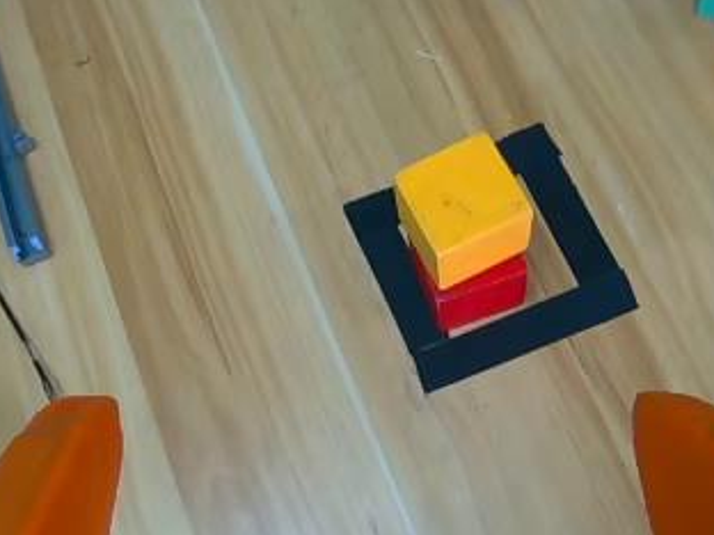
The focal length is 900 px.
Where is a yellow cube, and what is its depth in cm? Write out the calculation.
Location: (463, 202)
Opposite edges: (436, 154), (491, 264)
Span in the image = √((491 − 436)² + (264 − 154)²) = 123 px
Actual span ≈ 4.7 cm
Depth = focal length × actual span / span in the image = 900 × 4.7 / 123 = 34.4 cm
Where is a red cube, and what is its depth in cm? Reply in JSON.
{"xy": [497, 289], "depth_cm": 37.7}
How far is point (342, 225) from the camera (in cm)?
42.8
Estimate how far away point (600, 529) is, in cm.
37.5
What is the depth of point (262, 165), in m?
0.443
